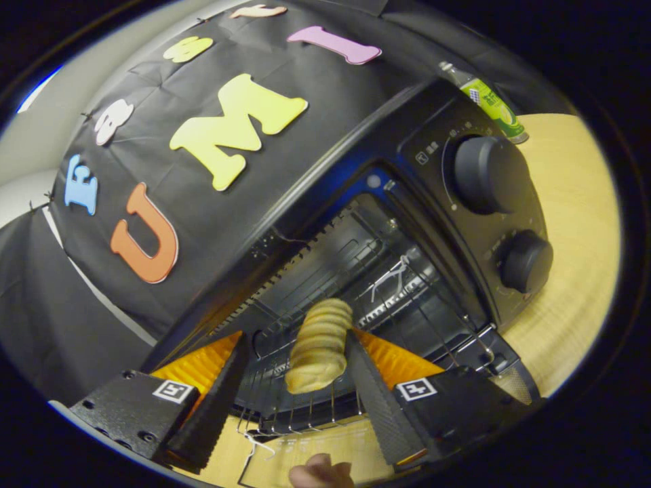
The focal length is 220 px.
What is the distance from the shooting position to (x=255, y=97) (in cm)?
45.0

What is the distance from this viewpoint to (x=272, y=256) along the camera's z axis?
0.278 ft

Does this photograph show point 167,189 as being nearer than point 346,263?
No

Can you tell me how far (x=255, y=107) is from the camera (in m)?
0.456

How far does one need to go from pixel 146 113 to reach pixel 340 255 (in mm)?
882

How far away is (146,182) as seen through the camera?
489 millimetres

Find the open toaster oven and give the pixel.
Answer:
(401,204)

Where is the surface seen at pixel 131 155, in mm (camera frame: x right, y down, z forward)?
(-666, -372, 465)

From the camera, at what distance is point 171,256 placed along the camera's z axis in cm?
52.4

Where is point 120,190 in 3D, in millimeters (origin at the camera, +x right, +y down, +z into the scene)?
(-713, -230, 483)

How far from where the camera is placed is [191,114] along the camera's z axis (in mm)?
458

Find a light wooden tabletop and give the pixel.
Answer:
(578, 230)

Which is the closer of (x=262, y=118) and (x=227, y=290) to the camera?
(x=227, y=290)

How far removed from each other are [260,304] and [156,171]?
58.1cm

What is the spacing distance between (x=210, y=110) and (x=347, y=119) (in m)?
0.402

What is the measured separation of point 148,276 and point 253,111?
2.189ft

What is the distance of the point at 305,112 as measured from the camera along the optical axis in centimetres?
45.7

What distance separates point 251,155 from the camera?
0.483 m

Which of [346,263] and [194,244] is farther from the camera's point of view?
[194,244]
